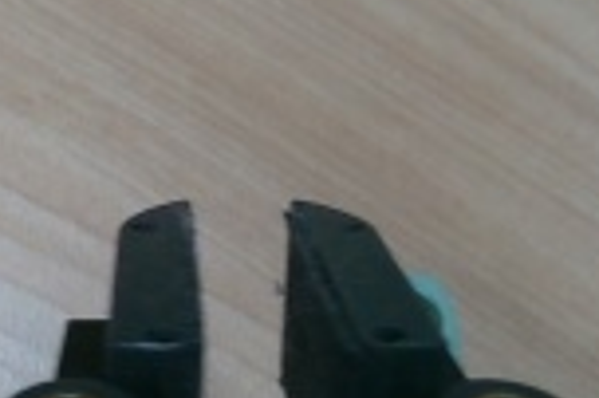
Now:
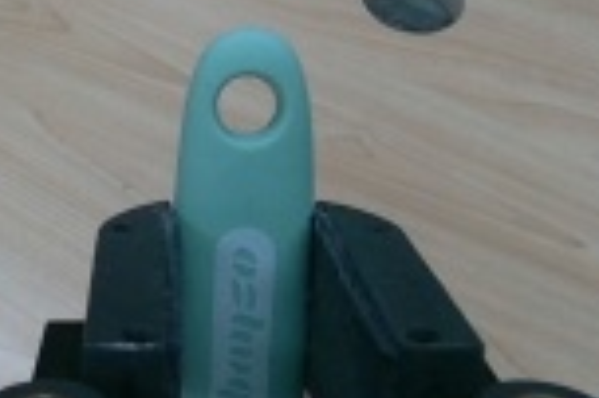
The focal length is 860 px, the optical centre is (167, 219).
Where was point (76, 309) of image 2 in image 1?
[46, 7]
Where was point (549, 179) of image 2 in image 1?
out of view
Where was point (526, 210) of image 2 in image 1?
out of view
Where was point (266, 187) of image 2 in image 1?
moved
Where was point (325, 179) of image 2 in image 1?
out of view
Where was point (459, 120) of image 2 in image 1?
out of view
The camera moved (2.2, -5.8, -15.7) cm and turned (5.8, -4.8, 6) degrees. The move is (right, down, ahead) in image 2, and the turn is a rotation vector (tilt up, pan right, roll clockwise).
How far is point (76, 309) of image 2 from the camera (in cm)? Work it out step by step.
Match in image 1: (46, 7)
Lens distortion: small
With the camera's turn undone = (46, 7) rotated by (-5.8, 4.8, -6) degrees = (104, 108)
Parallax in y = 108 - 309 = -201 px
Pixels from centre = 108 - 219 = -111 px
Depth = (focal length * move down - pixels from centre * move ahead) / parallax = (860 * (-5.8) - (-111) * (-15.7)) / (-201) = (-4988 - 1742.7) / (-201) = -6730.7 / (-201) = 33.5 cm
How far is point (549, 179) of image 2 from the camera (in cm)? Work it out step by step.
Match in image 1: out of view, so can't triangulate
Depth by eye ~ 36.2 cm
